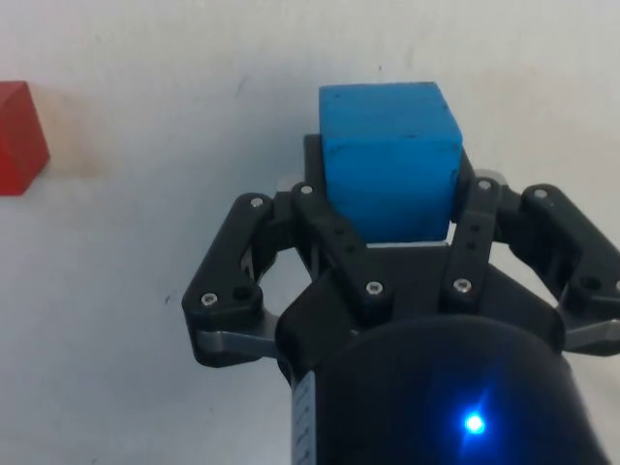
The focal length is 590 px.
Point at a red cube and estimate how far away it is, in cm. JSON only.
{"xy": [24, 154], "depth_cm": 33.5}
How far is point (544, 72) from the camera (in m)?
0.353
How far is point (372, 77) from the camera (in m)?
0.351
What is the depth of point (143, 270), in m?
0.425
